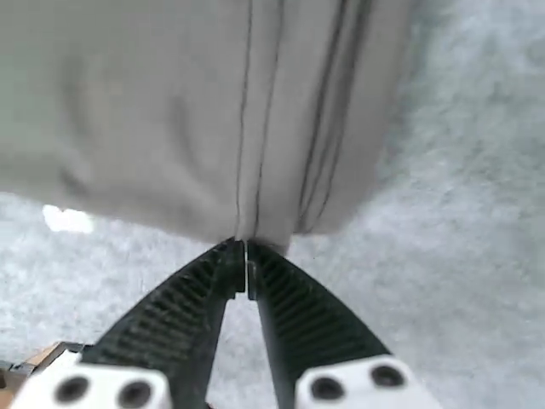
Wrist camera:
Question: Give the depth of pixel x=409, y=44 relative to the camera.
Answer: That's 106mm.

Question: How far into the scene is pixel x=119, y=209, counting from the camera?
Answer: Depth: 155mm.

Question: Less than 300mm from the camera: is that where pixel x=347, y=90 is? Write 1 for yes and 0 for no.
Answer: 1

